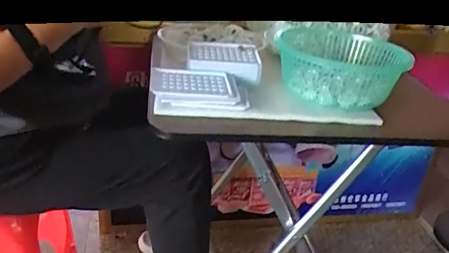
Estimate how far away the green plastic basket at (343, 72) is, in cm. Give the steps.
Opposite edges: (273, 41), (414, 62)
True size ≈ 27.4 cm
Apparent size = √((414 - 273)² + (62 - 41)²) = 143 px
Focal length ≈ 440 px
Depth = focal length · true size / apparent size = 440 · 27.4 / 143 = 84.3 cm
